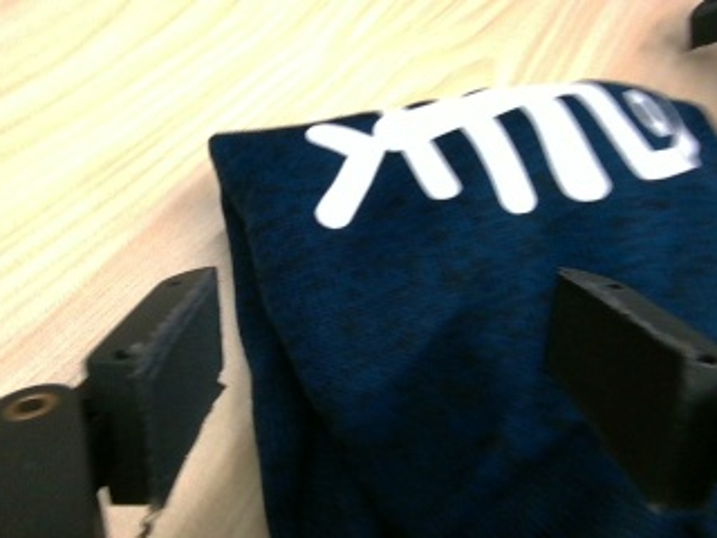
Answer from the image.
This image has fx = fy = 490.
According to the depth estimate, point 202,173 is eighteen centimetres from the camera.
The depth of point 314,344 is eleven centimetres.
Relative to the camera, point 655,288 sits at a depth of thirteen centimetres.
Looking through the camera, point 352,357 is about eleven centimetres away.
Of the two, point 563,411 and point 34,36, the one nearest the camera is point 563,411.
